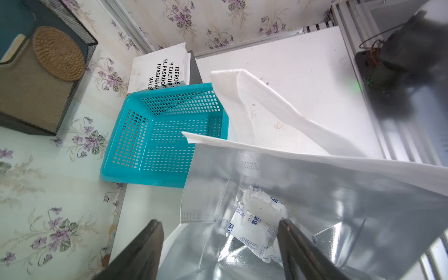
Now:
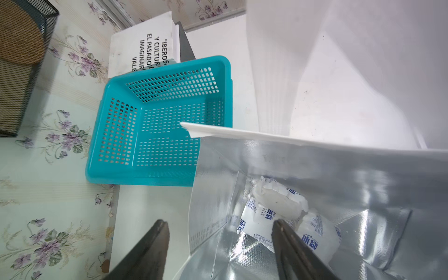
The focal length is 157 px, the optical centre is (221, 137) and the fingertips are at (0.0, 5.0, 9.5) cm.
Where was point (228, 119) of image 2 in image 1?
[224, 133]
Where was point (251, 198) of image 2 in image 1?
[241, 205]
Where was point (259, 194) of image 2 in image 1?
[247, 201]
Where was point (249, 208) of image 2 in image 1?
[238, 214]
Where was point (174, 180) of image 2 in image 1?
[175, 183]
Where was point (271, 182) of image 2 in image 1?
[258, 191]
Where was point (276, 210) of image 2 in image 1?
[261, 216]
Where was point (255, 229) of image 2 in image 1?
[241, 233]
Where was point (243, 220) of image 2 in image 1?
[232, 224]
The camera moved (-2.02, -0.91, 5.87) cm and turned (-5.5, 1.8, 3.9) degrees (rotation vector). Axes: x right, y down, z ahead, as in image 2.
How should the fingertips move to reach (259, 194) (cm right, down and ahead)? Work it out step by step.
Same point in image 1: (247, 201)
Lens distortion: small
With the camera's turn undone = (247, 201) rotated by (5.5, -1.8, -3.9) degrees = (245, 182)
Shift in x = 245 - 259 = -14 px
Pixels from centre = 245 - 221 = 24 px
Depth = (focal length * move right - pixels from centre * move ahead) / shift = (157 * (-2.02) - 24 * 5.87) / (-14) = (-317.14 - 140.88) / (-14) = -458.02 / (-14) = 32.7 cm
Right of the camera ≈ 8.0 cm
Down from the camera ≈ 11.0 cm
Offset = (right, down, depth) - fingertips = (8.0, 11.0, 32.7) - (0.0, 5.0, 9.5) = (8.0, 6.0, 23.2) cm
If I closed now, would that point be between the fingertips? no
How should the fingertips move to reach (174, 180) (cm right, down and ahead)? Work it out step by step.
Same point in image 1: (175, 183)
Lens distortion: small, but non-square pixels can throw off triangulation
Depth ≈ 30.0 cm
Right of the camera ≈ -8.9 cm
Down from the camera ≈ 7.6 cm
Offset = (right, down, depth) - fingertips = (-8.9, 7.6, 30.0) - (0.0, 5.0, 9.5) = (-8.9, 2.6, 20.5) cm
If I closed now, would that point be between the fingertips? no
